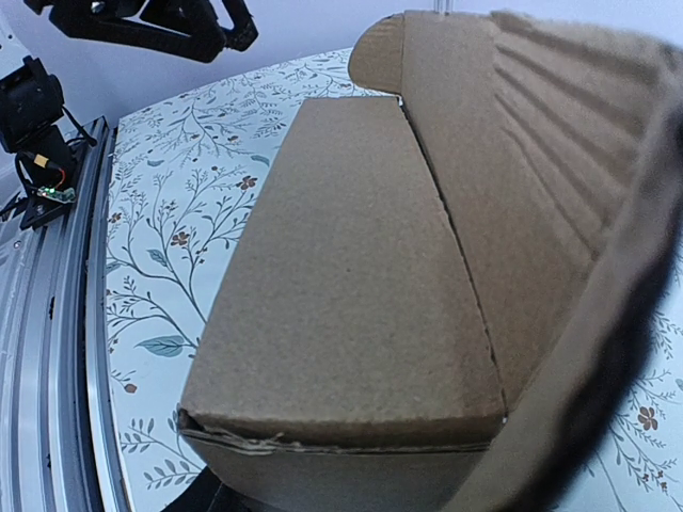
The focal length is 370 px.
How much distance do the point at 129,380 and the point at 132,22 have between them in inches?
7.29

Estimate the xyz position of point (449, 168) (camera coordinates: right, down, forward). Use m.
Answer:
(0.027, -0.022, 0.087)

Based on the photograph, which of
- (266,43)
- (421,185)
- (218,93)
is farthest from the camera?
(266,43)

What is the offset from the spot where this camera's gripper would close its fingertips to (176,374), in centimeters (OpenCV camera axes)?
(-9.1, 1.3, 8.3)

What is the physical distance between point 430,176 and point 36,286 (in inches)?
12.46

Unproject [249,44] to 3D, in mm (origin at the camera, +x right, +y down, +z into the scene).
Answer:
(-53, -119, 178)

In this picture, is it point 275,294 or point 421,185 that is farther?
point 421,185

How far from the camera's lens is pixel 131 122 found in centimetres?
46.5

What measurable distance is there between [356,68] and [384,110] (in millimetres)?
53

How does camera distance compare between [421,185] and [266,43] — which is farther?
[266,43]

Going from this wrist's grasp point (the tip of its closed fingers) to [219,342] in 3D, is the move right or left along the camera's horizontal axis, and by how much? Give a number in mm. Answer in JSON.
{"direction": "left", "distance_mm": 22}

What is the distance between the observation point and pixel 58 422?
0.152 meters

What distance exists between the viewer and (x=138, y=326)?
0.656 ft

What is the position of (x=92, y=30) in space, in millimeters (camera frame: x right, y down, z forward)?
(-114, -101, 116)

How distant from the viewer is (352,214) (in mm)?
85

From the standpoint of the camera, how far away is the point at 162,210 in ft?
0.932

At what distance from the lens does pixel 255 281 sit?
6.8 cm

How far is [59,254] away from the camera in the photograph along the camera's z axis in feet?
0.849

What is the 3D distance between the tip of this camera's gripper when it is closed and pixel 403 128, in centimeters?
10.9

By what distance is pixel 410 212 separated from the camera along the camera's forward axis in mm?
85

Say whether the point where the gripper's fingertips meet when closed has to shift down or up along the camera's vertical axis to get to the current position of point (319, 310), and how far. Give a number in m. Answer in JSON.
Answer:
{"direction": "up", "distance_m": 0.043}

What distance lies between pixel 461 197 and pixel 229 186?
25.6 cm

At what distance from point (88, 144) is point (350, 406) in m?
0.548

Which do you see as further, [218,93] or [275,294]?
[218,93]

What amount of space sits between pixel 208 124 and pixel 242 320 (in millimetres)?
410

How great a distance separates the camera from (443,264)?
0.230 feet

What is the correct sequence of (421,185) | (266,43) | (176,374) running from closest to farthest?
1. (421,185)
2. (176,374)
3. (266,43)
